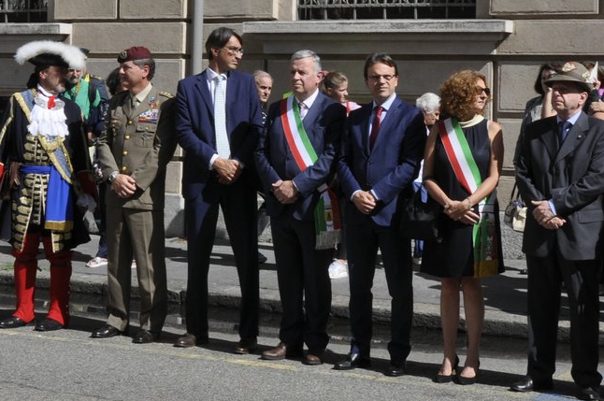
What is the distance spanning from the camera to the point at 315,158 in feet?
30.0

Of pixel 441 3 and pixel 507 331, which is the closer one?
pixel 507 331

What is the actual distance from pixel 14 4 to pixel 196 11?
9.61 ft

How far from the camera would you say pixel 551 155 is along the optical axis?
8.30 meters

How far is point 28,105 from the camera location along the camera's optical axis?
991 cm

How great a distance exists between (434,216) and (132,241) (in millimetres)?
2238

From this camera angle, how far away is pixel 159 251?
982cm

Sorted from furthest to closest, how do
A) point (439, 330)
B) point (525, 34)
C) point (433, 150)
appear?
point (525, 34), point (439, 330), point (433, 150)

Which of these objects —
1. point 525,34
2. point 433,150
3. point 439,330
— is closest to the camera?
point 433,150

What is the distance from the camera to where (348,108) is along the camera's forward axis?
9863mm

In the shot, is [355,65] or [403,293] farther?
[355,65]

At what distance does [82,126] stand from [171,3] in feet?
17.1

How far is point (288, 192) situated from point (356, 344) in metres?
1.03

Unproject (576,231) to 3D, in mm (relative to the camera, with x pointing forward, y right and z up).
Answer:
(8148, 1518, -165)

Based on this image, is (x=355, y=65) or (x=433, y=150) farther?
(x=355, y=65)

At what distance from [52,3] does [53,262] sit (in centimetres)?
649

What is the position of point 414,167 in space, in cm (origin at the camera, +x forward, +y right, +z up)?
(873, 67, 20)

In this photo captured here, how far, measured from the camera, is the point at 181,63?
15.0 meters

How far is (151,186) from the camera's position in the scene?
9.78 metres

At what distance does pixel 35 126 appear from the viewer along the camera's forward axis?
9887mm

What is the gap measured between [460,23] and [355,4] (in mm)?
1440

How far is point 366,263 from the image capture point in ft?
29.7

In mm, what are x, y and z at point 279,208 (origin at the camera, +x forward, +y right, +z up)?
(9280, -148, -53)
